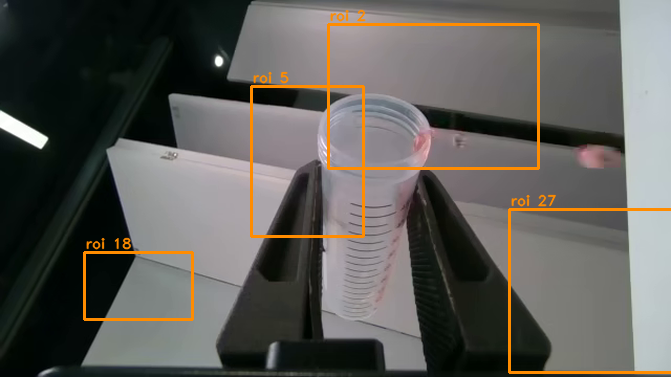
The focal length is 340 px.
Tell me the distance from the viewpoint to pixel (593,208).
92 cm.
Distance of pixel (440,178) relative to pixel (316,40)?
92 cm.
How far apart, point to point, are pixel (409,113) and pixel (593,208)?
107 cm.
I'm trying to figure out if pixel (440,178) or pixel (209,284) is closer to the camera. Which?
Pixel (440,178).
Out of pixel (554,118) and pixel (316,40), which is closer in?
Pixel (554,118).
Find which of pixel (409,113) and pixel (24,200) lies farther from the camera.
Pixel (24,200).
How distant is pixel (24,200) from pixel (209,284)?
181 cm.
